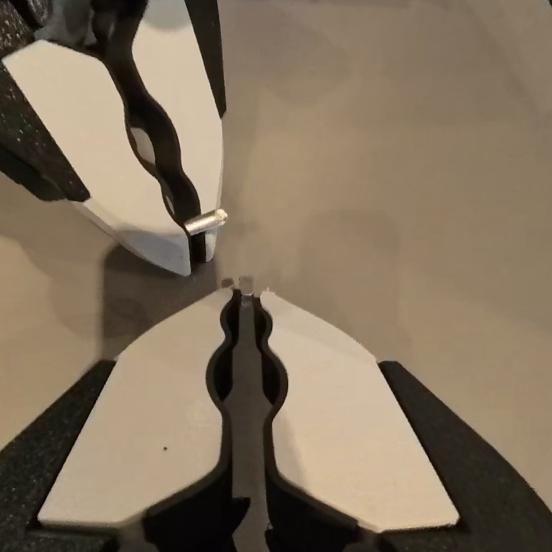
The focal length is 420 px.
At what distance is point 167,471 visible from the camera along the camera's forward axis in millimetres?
65

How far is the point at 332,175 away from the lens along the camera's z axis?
236mm

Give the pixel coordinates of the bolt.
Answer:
(207, 220)

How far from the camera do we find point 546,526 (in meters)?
0.061

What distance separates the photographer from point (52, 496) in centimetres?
6.0

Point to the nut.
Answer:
(245, 285)

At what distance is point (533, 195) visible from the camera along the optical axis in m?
0.290

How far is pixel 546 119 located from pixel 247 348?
28.0 centimetres

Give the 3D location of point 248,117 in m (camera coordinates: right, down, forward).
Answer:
(-0.016, -0.079, 0.230)

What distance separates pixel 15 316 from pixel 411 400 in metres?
0.145

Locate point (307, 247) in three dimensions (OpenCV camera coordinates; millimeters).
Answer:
(14, -12, 214)

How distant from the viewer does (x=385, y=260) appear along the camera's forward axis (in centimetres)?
22.8

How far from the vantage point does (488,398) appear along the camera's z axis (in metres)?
0.219

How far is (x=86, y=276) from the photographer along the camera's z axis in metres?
0.169

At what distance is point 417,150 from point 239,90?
109mm
